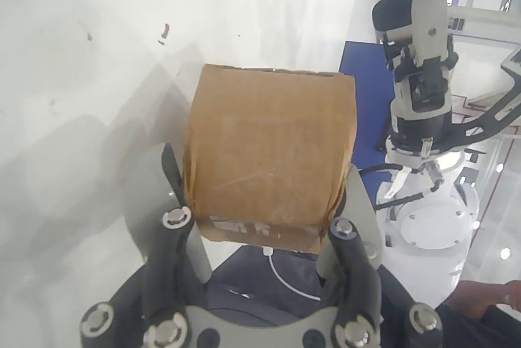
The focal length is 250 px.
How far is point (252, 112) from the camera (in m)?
0.115
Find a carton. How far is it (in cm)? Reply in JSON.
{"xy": [269, 153], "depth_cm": 11.0}
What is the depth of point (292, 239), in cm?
11.3
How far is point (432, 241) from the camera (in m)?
0.300
